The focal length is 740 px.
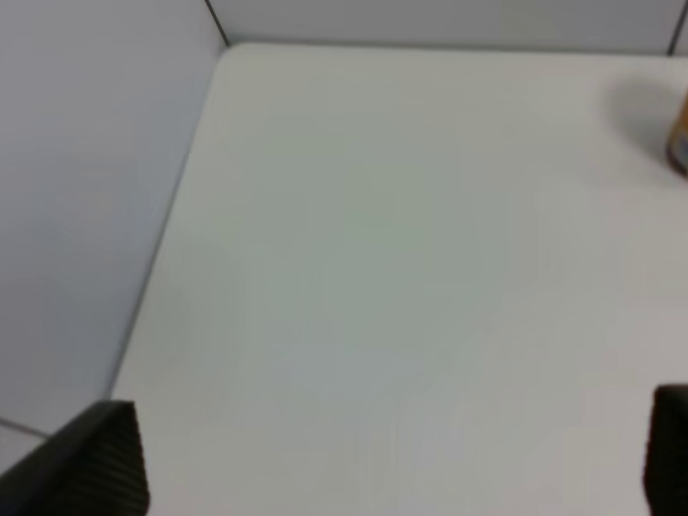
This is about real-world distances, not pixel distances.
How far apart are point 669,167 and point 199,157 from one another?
0.391 metres

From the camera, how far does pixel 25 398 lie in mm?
506

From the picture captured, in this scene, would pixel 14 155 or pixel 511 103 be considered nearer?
pixel 14 155

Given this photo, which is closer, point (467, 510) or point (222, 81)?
point (467, 510)

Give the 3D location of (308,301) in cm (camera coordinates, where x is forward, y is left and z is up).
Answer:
(57.9, 2.8, -3.4)

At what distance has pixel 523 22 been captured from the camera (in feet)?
2.053

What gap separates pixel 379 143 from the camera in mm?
635

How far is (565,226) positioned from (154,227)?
0.339 m

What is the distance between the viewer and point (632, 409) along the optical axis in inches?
19.68

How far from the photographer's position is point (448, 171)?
61.1 centimetres

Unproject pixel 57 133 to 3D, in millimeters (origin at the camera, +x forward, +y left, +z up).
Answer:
(510, 195, 85)

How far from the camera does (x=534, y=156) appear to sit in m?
0.604

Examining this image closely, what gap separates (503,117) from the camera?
62.7cm

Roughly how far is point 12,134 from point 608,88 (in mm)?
460

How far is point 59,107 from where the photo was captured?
508mm

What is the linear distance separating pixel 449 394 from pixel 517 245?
12.9 centimetres

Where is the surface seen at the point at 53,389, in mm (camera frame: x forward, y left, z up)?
(532, 206, -93)

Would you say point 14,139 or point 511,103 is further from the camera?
point 511,103

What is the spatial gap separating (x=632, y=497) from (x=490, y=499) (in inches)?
3.49

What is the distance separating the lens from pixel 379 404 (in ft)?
1.745

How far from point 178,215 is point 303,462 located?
24.1 cm
